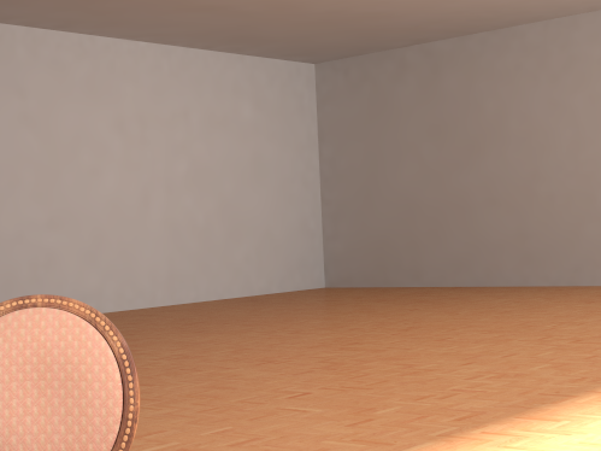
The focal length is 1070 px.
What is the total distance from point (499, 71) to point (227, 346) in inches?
352

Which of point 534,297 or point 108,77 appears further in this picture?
point 108,77

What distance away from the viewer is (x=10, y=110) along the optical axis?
14152mm

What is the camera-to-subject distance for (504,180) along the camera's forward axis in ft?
56.2

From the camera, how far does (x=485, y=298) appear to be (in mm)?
14679

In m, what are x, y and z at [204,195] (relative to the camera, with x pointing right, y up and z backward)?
(-1.54, 0.47, -17.02)

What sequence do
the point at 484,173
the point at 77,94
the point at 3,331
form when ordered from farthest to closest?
1. the point at 484,173
2. the point at 77,94
3. the point at 3,331

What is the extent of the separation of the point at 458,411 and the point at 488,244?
38.2ft

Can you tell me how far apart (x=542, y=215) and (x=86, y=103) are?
23.3 ft

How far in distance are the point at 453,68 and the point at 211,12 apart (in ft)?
16.1

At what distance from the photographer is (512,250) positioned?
17.1 meters

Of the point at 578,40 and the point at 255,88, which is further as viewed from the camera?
the point at 255,88

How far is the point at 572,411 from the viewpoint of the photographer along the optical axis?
5777mm

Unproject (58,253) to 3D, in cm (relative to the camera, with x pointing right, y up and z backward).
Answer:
(-337, -39, -1467)

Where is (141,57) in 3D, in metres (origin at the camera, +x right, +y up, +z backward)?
(-2.39, 2.52, -16.08)

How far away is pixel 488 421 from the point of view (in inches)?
220

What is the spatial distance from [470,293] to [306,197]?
14.1 ft

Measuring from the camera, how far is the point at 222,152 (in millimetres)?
17397

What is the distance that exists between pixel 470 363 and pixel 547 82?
31.5 feet

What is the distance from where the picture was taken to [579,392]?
6410mm

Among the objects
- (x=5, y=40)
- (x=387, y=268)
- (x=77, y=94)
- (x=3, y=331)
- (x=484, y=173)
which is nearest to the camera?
(x=3, y=331)

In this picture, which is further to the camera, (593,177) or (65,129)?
(593,177)

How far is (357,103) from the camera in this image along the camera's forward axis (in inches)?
742
